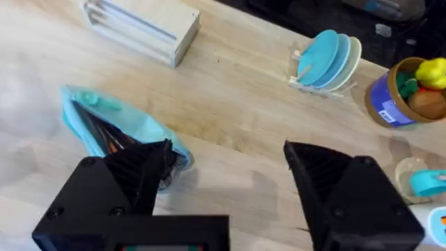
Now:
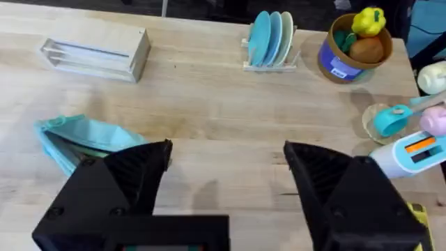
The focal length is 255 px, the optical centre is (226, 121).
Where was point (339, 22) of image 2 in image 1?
[404, 63]
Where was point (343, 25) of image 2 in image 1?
[405, 67]
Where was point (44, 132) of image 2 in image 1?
[71, 101]
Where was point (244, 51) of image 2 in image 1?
[294, 65]
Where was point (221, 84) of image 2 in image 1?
[261, 93]
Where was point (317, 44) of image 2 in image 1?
[370, 78]
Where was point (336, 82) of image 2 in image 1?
[378, 123]
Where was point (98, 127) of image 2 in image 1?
[128, 111]
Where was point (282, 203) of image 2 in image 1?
[296, 238]
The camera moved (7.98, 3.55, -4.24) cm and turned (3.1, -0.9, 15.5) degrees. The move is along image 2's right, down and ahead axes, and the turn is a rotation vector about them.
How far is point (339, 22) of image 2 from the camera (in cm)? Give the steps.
Match in image 1: (404, 63)
Lens distortion: small
Without the rotation = (404, 63) rotated by (-3.1, 0.9, -15.5) degrees = (387, 31)
Disparity in x = 387 - 339 = 48 px
Pixels from centre = 387 - 226 = 161 px
Depth = (focal length · move right - pixels from centre · move ahead) / disparity = (255 · 7.98 - 161 · (-4.24)) / 48 = (2034.9 - (-682.64)) / 48 = 2717.54 / 48 = 56.6 cm
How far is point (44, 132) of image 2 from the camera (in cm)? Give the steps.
Match in image 1: (71, 101)
Lens distortion: small
Without the rotation = (71, 101) rotated by (-3.1, 0.9, -15.5) degrees = (78, 156)
Disparity in x = 78 - 44 = 34 px
Pixels from centre = 78 - 226 = -148 px
Depth = (focal length · move right - pixels from centre · move ahead) / disparity = (255 · 7.98 - (-148) · (-4.24)) / 34 = (2034.9 - 627.52) / 34 = 1407.38 / 34 = 41.4 cm
